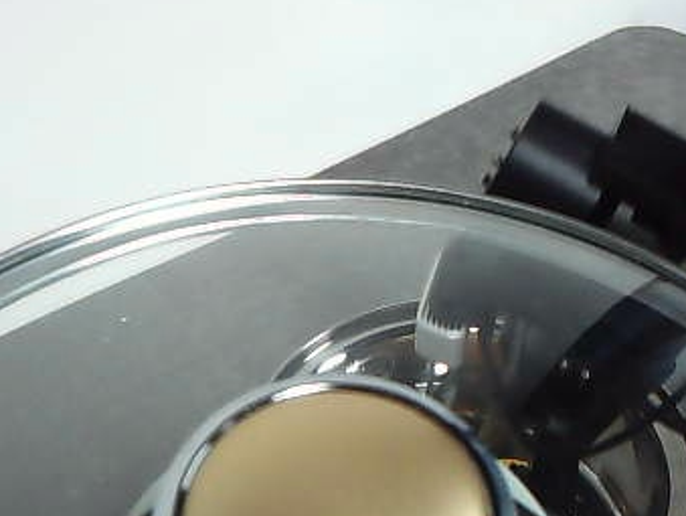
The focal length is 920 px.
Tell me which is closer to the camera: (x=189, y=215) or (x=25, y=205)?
(x=189, y=215)

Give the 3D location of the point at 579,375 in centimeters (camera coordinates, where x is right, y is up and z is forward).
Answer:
(5.9, -3.0, 23.0)

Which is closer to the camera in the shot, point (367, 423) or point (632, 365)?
point (367, 423)

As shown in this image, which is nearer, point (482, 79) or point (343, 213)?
point (343, 213)

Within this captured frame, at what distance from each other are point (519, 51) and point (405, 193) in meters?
0.888

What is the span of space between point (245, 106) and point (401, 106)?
0.201 meters

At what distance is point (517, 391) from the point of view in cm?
23.0

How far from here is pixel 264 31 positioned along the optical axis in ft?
2.701

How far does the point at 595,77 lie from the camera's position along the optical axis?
3.499 ft

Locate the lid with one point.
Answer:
[77,385]

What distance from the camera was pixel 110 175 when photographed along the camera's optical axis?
790 mm

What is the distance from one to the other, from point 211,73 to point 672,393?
2.139ft

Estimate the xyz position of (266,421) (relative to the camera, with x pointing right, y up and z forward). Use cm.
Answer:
(-0.9, -2.0, 10.9)

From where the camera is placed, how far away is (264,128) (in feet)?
2.877

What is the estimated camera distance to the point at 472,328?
224 millimetres

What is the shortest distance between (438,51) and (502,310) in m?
0.788

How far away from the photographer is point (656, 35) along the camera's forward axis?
1.136m

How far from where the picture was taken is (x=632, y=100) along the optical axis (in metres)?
1.020
